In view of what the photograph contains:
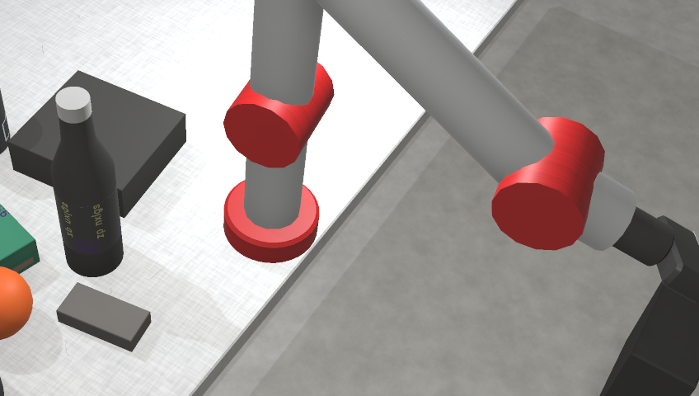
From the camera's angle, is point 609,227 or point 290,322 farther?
point 290,322

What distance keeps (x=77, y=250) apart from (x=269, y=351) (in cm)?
111.0

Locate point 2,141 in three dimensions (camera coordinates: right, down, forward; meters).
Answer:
(-0.394, -0.064, 1.115)

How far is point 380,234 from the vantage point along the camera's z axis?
2310mm

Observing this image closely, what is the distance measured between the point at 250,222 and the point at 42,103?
1.067 ft

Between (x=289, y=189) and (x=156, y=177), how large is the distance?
0.20 m

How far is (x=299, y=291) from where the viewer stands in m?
2.18

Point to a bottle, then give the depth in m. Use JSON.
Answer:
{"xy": [85, 190], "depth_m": 0.929}

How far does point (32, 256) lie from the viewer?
1.02 metres

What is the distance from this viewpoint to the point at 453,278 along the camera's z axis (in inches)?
88.58

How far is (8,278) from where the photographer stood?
946 mm

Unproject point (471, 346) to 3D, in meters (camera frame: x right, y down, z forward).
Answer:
(0.266, 0.321, 2.136)

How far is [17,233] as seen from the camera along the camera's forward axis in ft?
3.32

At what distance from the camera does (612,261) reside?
2334mm

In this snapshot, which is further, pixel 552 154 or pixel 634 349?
pixel 634 349

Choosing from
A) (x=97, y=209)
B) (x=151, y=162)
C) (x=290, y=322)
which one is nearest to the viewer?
(x=97, y=209)

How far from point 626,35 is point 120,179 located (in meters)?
2.18

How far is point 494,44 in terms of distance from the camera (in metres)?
2.81
